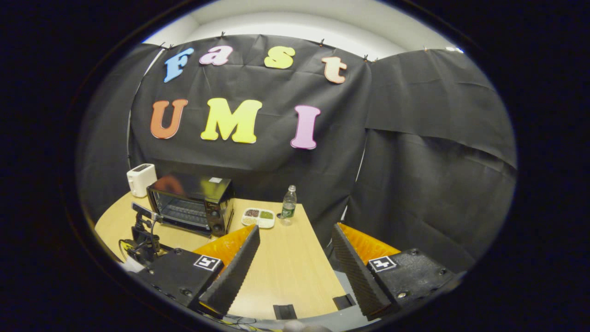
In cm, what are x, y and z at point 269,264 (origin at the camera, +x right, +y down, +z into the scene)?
(-9.1, 37.0, 40.2)

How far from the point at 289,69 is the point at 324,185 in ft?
2.82

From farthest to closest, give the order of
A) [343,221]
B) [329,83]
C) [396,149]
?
[343,221], [329,83], [396,149]

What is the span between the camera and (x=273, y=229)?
1.984ft

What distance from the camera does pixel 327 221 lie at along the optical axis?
3.374ft

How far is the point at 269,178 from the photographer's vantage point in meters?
0.85

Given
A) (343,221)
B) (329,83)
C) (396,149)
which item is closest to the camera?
(396,149)

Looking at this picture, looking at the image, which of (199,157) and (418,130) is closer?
(418,130)

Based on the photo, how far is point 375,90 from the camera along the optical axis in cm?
76.0

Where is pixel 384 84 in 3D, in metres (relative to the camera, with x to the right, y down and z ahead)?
(0.573, -0.622, 0.682)

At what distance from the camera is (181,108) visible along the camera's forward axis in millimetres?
627

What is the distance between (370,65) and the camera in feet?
2.53

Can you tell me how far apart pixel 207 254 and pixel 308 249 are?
529 millimetres

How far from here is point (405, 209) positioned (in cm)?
55.8

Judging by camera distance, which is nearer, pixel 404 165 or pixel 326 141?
pixel 404 165

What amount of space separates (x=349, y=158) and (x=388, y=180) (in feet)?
0.97

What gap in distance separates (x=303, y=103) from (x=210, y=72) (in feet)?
2.15

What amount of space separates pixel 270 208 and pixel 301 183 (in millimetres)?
249

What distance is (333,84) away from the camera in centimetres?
77.8

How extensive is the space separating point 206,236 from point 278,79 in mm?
980

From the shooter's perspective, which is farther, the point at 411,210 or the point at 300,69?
the point at 300,69

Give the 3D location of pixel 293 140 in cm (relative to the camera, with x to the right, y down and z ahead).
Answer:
(-1.3, -17.9, 81.0)

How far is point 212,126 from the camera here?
72.5 centimetres
